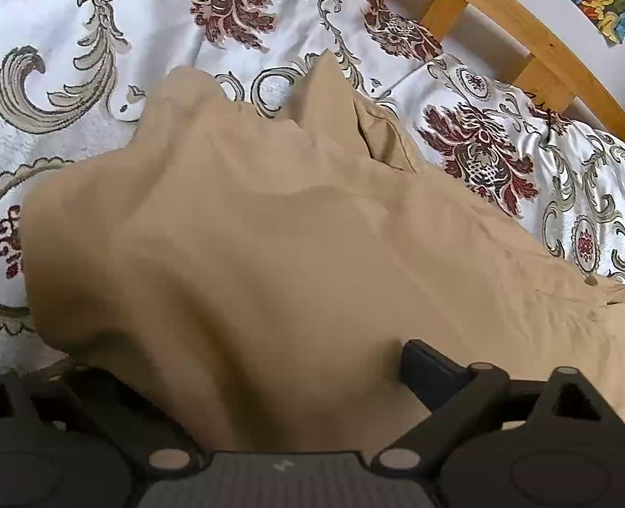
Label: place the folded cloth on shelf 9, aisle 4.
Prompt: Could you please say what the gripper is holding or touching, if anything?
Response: It appears to be touching the tan cloth.

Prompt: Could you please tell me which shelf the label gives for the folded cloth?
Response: Shelf 9

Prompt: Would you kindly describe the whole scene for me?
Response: A plain tan cloth item lies crumpled over a white fabric with dark red and grey floral and scroll patterns. Part of an orange-brown wooden frame shows at the upper right, near a pale wall with a bit of something colorful in the corner. The black parts of a gripper are visible along the bottom edge.

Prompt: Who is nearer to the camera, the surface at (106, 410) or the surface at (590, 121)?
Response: The surface at (106, 410)

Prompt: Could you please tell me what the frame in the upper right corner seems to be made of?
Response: It seems to be made of wood.

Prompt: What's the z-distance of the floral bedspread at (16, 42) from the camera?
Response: ~14.0 centimetres

